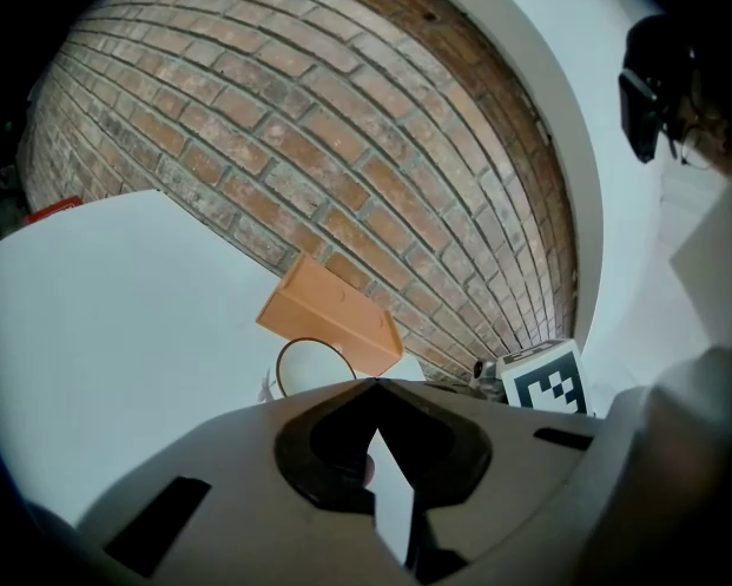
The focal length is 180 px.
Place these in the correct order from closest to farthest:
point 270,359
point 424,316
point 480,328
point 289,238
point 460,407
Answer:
point 460,407 → point 270,359 → point 289,238 → point 424,316 → point 480,328

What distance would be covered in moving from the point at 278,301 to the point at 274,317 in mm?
29

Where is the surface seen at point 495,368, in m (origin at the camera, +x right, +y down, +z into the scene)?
(0.116, 0.068, 0.131)

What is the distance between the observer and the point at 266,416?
5.8 centimetres

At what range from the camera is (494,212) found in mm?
323

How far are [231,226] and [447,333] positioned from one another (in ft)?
1.906

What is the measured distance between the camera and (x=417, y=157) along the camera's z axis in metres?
0.260

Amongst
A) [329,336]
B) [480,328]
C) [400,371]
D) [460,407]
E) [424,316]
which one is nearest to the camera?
[460,407]

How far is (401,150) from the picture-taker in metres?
0.251

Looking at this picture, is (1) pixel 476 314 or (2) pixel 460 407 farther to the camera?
(1) pixel 476 314

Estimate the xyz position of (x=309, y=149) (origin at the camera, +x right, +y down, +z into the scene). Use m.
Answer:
(-0.093, -0.232, 0.234)

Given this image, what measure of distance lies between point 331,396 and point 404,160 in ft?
1.125

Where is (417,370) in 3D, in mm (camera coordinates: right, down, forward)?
(144, 219, 464)

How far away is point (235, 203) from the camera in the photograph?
0.255m

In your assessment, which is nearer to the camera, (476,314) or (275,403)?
(275,403)

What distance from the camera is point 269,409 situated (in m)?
0.064

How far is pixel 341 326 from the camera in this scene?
0.818ft

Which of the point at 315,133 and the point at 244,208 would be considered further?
the point at 244,208

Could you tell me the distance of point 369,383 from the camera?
97 mm

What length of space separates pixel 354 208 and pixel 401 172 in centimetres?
10.4

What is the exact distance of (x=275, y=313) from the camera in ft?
0.720

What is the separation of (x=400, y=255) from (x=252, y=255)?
0.947ft

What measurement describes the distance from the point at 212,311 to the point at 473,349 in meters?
0.700
